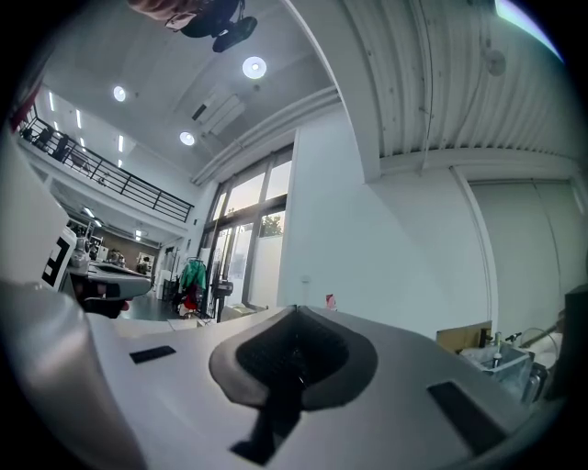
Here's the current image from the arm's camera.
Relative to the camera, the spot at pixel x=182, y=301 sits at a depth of 2.74 m.
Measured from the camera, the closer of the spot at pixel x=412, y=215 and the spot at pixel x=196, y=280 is the spot at pixel x=412, y=215.
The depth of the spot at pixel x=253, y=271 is 2.59 m.
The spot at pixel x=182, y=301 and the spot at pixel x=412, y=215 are 4.78 m apart.
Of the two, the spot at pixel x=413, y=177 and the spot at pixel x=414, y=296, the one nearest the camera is the spot at pixel x=414, y=296.
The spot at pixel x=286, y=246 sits 1.92 m from the camera.
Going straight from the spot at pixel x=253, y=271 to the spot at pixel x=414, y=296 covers 2.52 m.
